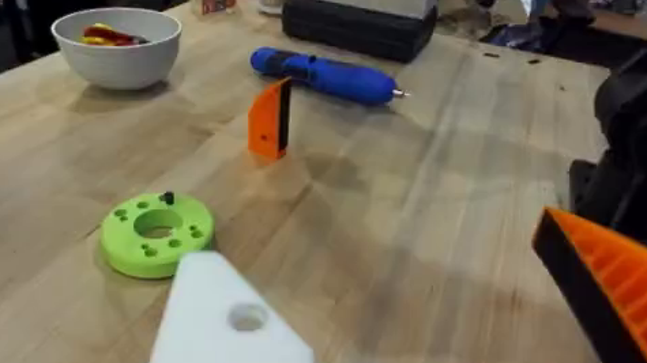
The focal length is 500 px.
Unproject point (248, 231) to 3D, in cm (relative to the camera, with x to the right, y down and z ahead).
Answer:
(-6.5, 4.4, 42.8)

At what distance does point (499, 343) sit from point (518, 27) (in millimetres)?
1147

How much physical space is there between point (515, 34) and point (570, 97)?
2.042 feet

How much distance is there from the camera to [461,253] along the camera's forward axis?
0.43m

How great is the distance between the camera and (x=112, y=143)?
523mm

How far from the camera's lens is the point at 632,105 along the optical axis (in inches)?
14.72

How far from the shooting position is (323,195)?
0.48 metres

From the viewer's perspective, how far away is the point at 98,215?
0.42m

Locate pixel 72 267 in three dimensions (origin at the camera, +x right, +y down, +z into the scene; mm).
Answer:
(-192, 66, 373)

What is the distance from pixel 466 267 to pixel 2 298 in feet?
1.17

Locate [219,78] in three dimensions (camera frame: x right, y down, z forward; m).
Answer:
(-0.144, -0.143, 0.691)

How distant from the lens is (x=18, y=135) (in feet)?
1.71

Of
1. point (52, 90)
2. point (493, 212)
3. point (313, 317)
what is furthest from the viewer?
point (52, 90)

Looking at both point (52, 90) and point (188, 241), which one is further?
point (52, 90)

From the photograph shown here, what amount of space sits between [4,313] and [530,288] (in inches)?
15.53

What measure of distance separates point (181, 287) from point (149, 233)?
0.29 metres

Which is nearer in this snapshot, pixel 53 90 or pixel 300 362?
pixel 300 362

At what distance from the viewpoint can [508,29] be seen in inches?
50.45

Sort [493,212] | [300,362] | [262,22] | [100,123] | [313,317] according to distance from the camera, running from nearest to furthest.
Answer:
[300,362] < [313,317] < [493,212] < [100,123] < [262,22]

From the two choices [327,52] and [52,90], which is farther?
[327,52]

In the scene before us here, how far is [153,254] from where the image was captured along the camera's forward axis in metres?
0.37

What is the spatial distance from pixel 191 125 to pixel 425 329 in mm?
356

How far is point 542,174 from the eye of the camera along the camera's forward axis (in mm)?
556
